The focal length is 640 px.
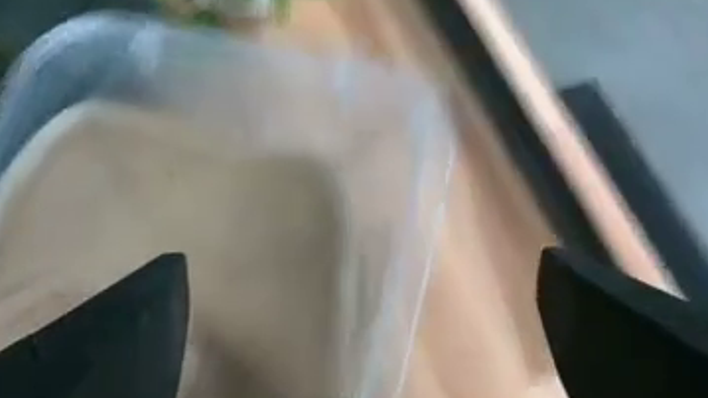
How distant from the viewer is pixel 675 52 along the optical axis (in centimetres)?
128.8

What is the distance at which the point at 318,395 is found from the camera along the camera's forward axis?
0.315 metres

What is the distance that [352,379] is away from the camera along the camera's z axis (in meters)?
0.362

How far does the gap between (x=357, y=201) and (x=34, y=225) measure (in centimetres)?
18.1

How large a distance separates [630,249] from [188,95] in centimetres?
24.9

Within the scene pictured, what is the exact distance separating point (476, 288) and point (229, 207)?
14.5 cm

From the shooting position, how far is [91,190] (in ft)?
0.983

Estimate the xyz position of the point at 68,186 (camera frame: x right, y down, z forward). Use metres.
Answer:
(-0.133, -0.006, 0.290)

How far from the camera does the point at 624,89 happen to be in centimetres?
127.3

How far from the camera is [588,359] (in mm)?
93

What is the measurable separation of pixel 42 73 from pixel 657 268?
0.329 m

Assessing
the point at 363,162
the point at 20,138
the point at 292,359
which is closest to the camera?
the point at 20,138

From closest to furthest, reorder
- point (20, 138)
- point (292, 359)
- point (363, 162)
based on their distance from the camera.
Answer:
point (20, 138), point (292, 359), point (363, 162)

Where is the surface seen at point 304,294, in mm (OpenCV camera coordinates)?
(-26, 49, 335)

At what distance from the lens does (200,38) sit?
0.273 meters

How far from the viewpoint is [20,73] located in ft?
0.905

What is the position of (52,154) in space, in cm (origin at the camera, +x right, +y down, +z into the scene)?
(-13.7, -2.0, 28.3)

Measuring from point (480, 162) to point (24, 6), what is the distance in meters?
0.321

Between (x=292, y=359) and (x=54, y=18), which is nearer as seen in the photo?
(x=292, y=359)

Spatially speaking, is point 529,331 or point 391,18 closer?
point 529,331

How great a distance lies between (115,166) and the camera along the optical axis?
308mm

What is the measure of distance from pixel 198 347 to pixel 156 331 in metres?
0.252

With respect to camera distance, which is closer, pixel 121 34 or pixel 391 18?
pixel 121 34
